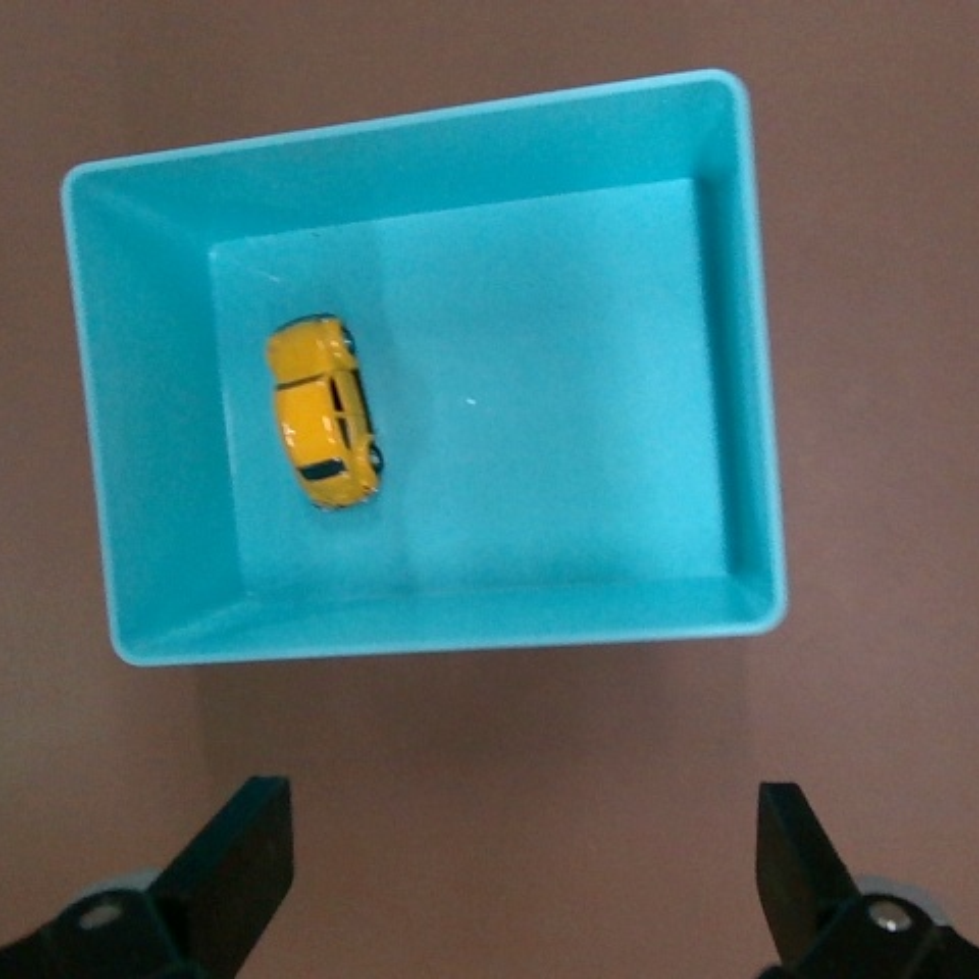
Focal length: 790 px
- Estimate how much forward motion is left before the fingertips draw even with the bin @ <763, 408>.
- 18.8 centimeters.
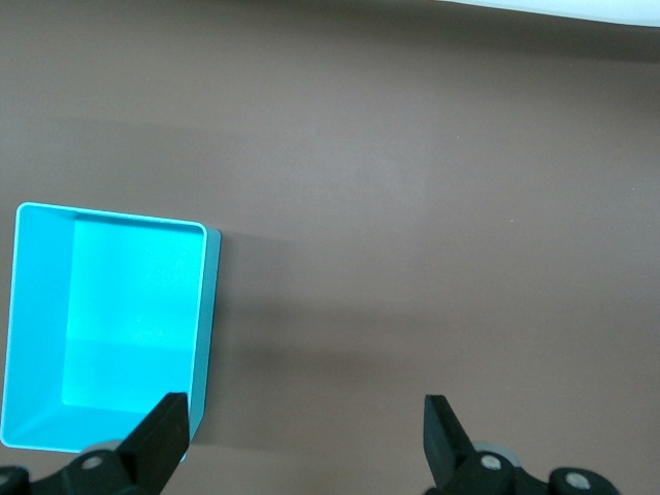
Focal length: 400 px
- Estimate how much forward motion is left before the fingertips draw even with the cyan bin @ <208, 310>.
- 41.1 centimeters.
